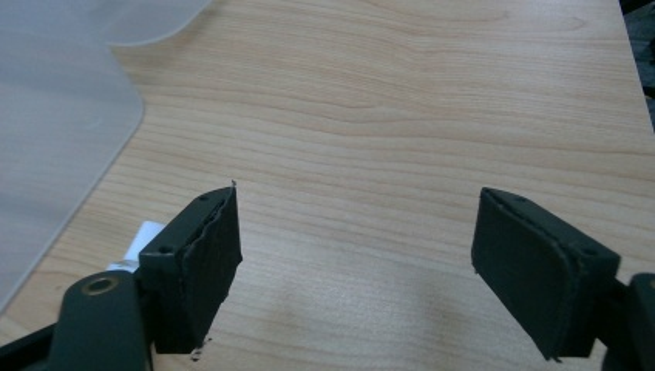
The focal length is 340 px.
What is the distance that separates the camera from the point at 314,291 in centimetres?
13.3

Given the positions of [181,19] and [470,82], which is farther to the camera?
[181,19]

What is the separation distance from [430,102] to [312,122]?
0.208ft

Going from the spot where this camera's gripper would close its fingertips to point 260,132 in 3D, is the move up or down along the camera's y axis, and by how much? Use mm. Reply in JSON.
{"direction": "up", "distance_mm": 34}

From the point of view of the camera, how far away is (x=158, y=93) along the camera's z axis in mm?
196

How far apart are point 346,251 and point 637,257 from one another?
115 millimetres

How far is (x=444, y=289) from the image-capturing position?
0.427ft

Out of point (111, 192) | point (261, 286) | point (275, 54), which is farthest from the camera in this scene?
point (275, 54)

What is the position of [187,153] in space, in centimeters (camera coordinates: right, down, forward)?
(-7.1, -1.6, 17.1)

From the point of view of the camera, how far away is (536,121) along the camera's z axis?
16.8cm

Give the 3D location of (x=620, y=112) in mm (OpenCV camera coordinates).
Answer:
(149, -37, 169)

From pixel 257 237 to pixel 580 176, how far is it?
0.15 m

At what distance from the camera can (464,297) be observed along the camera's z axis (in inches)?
5.05

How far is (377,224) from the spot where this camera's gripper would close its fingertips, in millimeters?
37

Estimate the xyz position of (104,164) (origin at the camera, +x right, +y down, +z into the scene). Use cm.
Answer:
(-11.4, -1.0, 17.0)

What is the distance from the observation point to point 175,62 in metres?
0.21

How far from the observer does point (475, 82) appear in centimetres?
18.3

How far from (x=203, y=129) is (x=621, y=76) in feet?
0.75

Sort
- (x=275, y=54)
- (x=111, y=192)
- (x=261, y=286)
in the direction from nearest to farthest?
1. (x=261, y=286)
2. (x=111, y=192)
3. (x=275, y=54)

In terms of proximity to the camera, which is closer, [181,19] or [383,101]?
[383,101]

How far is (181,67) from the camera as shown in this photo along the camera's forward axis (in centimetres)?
20.7

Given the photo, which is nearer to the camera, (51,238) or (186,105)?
(51,238)

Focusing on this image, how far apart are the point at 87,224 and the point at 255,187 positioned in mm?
80

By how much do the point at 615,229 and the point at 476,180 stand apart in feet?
0.19

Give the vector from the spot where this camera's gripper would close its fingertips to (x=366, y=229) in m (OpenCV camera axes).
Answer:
(0.008, 0.013, 0.033)

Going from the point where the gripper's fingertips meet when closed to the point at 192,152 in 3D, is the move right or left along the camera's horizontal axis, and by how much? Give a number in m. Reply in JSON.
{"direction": "left", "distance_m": 0.078}

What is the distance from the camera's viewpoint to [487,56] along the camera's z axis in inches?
7.61
